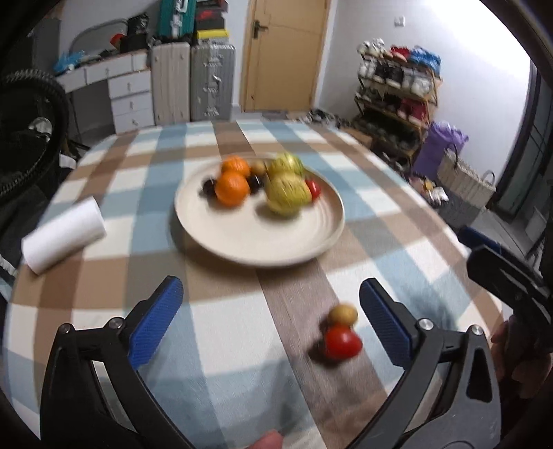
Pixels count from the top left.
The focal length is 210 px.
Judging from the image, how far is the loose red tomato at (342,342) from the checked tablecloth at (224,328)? 9.3 centimetres
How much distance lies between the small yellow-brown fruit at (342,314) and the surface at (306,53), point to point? 284.0 centimetres
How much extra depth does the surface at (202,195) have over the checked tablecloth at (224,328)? 11.4 centimetres
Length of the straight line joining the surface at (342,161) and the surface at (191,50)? 162.8 centimetres
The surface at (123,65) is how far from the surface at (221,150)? 159.1 centimetres
